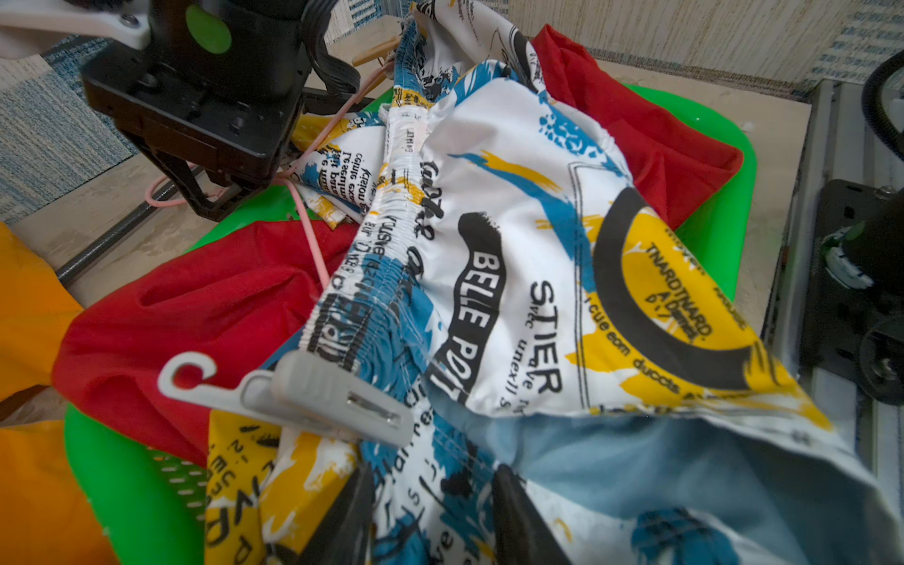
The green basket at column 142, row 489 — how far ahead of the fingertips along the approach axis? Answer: 1.3 cm
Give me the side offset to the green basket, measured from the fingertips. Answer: 11.6 cm left
